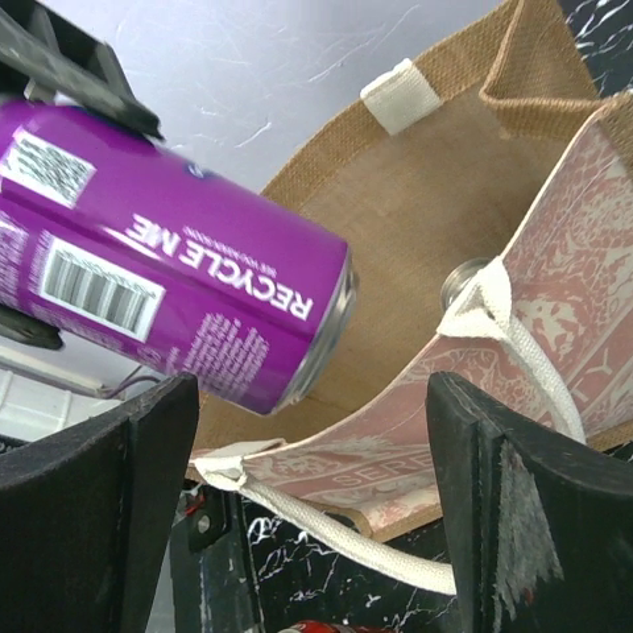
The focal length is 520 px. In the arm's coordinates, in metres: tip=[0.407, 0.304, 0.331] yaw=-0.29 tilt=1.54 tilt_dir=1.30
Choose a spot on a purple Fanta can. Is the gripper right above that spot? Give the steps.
Purple Fanta can: at (86, 227)
Going straight down, the gripper lands at: (313, 379)
Error right in the image: about -0.022 m
Error up in the image: about 0.024 m
Image right, in the arm's axes = (cos(yaw), sin(yaw)) = (cos(-0.29), sin(-0.29)) = (0.958, -0.286)
Image up, in the arm's axes = (-sin(yaw), cos(yaw)) = (0.286, 0.958)
Move = error right * image right + error up * image up = -0.022 * (0.958, -0.286) + 0.024 * (0.286, 0.958) = (-0.014, 0.029) m
New position = tip + move = (0.407, 0.304) + (-0.014, 0.029) = (0.393, 0.333) m
Distance to move = sqrt((-0.014)^2 + 0.029^2) = 0.032 m
Lined up (within 0.02 m)? 0.032 >= 0.02, so no
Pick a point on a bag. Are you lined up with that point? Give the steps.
Bag: at (602, 323)
Going straight down, the gripper lands at: (313, 379)
Error right in the image: about 0.062 m
Error up in the image: about 0.079 m
Image right, in the arm's axes = (cos(yaw), sin(yaw)) = (cos(-0.29), sin(-0.29)) = (0.958, -0.286)
Image up, in the arm's axes = (-sin(yaw), cos(yaw)) = (0.286, 0.958)
Move = error right * image right + error up * image up = 0.062 * (0.958, -0.286) + 0.079 * (0.286, 0.958) = (0.082, 0.058) m
New position = tip + move = (0.407, 0.304) + (0.082, 0.058) = (0.489, 0.362) m
Distance to move = sqrt(0.082^2 + 0.058^2) = 0.100 m
Lined up (within 0.02 m)? 0.100 >= 0.02, so no
